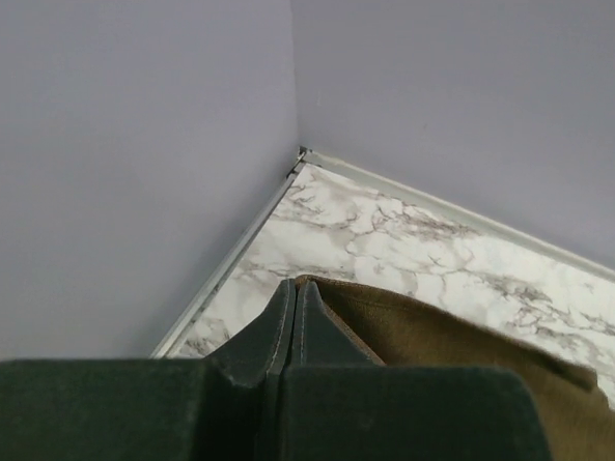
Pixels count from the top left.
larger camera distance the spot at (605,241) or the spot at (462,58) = The spot at (605,241)
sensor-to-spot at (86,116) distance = 13.3 in
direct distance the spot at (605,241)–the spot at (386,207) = 12.6 in
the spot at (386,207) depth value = 26.2 in
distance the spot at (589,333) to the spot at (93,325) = 25.0 in
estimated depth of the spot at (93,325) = 17.6 in
